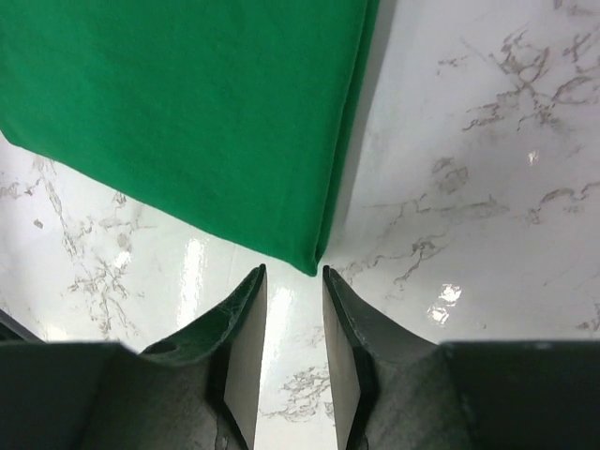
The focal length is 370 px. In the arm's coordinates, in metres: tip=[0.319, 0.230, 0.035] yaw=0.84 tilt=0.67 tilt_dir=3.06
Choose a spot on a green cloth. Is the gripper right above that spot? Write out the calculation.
Green cloth: at (209, 108)
Spot straight below the gripper: (311, 260)
Error right in the image ≈ -0.044 m
Error up in the image ≈ 0.064 m
Image right, in the arm's axes = (cos(yaw), sin(yaw)) = (cos(0.84), sin(0.84)) = (0.667, 0.745)
Image up, in the arm's axes = (-sin(yaw), cos(yaw)) = (-0.745, 0.667)
Move = error right · image right + error up · image up = -0.044 · (0.667, 0.745) + 0.064 · (-0.745, 0.667) = (-0.077, 0.010) m
New position = tip + move = (0.319, 0.230) + (-0.077, 0.010) = (0.242, 0.240) m
Length of the move = √((-0.077)² + 0.010²) = 0.078 m
Lined up (within 0.02 m)? 0.078 ≥ 0.02, so no
